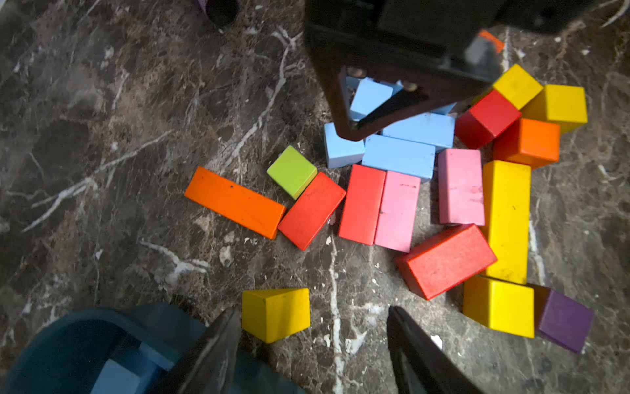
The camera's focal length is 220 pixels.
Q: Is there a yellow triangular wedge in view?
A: Yes.
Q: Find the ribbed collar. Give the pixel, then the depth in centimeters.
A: No ribbed collar in view.
